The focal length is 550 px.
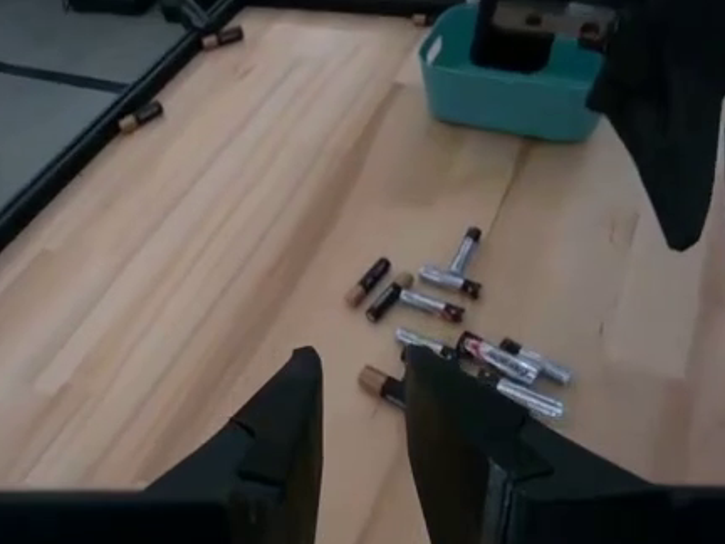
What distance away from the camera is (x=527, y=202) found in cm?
42.4

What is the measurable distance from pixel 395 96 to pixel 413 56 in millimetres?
68

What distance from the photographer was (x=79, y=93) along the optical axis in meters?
2.174

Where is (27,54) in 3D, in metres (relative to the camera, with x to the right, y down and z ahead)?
(-1.607, -1.048, 2.446)

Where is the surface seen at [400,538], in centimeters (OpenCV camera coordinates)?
(1.9, 14.0, 28.6)

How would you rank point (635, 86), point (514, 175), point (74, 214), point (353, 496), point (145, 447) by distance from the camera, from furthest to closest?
1. point (74, 214)
2. point (514, 175)
3. point (145, 447)
4. point (353, 496)
5. point (635, 86)

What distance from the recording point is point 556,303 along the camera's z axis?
0.367 meters

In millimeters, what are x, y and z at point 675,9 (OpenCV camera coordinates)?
(98, -83, 184)

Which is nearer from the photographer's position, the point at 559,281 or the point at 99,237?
the point at 559,281

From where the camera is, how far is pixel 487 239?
0.406 m

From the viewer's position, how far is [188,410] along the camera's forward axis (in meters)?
0.342

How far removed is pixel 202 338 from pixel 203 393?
44 millimetres

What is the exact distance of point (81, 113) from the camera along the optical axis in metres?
2.072

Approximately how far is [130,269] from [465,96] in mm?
307

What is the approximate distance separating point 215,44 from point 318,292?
0.389 meters

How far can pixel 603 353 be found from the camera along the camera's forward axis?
0.342 m

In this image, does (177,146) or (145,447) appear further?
(177,146)

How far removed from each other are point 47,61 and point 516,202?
2.686 metres

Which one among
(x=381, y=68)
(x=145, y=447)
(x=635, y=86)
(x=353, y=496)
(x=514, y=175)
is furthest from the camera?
(x=381, y=68)

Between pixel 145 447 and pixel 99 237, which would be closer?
pixel 145 447

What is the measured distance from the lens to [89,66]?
230.4 cm

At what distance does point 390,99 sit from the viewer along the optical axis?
521mm
